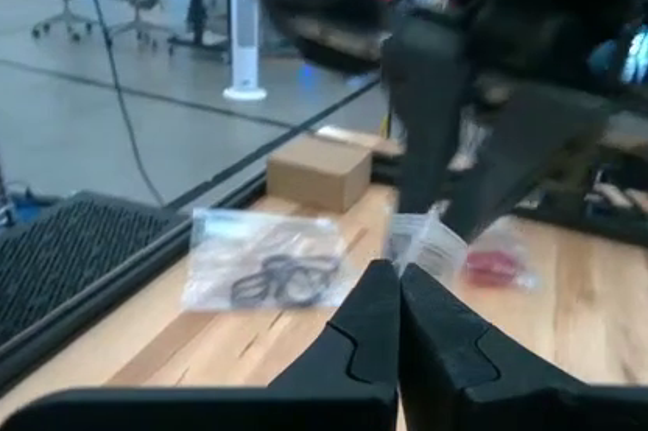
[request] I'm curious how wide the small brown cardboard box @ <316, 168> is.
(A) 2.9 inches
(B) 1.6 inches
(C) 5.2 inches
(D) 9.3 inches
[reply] C
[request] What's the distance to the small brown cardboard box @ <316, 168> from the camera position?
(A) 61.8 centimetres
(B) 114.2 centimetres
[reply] A
